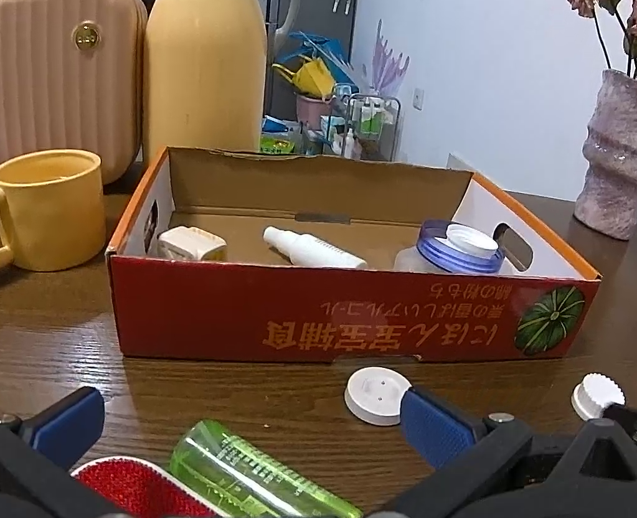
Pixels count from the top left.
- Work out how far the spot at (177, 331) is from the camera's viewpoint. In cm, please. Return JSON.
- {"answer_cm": 25.6}
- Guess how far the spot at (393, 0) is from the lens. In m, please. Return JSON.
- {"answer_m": 2.115}
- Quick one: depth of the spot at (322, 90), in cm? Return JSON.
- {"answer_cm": 252.6}
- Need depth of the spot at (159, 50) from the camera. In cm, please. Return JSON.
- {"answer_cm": 43.1}
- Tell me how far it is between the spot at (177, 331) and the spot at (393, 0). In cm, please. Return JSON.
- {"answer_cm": 236.0}
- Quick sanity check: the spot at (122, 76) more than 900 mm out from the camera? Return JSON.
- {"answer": false}
